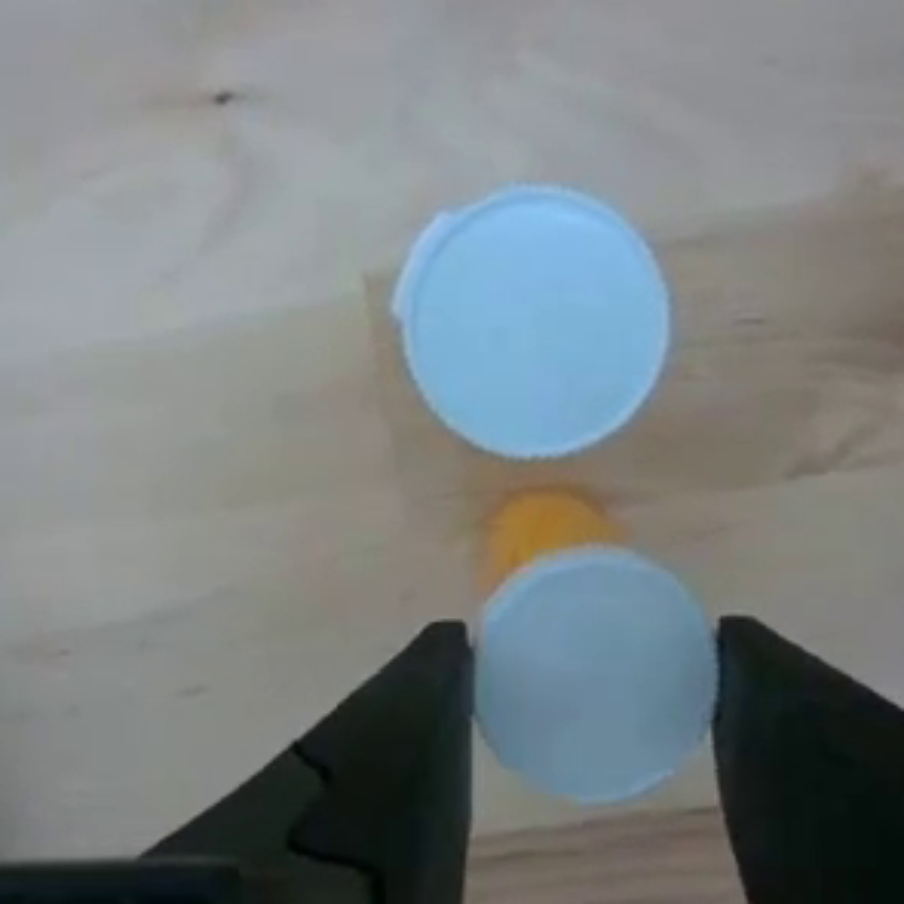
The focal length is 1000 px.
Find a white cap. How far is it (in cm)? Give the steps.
Pixel: (528, 304)
Endpoints: (411, 372), (658, 273)
Size in the image = sqrt((658 - 411)^2 + (372 - 273)^2) = 266 px
True size: about 2.5 cm
Distance from the camera = focal length * true size / size in the image = 1000 * 2.5 / 266 = 9.4 cm
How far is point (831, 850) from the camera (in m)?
0.074
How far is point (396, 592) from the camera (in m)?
0.160
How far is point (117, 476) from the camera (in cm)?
15.6
